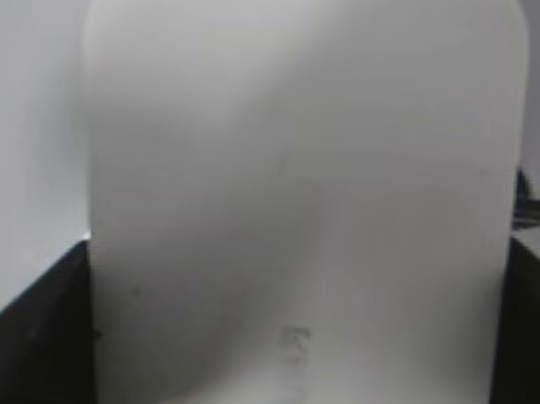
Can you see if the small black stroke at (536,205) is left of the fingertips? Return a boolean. False
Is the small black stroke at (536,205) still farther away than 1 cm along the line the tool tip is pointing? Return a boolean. True
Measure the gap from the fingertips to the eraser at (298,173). That's about 3.2 cm.
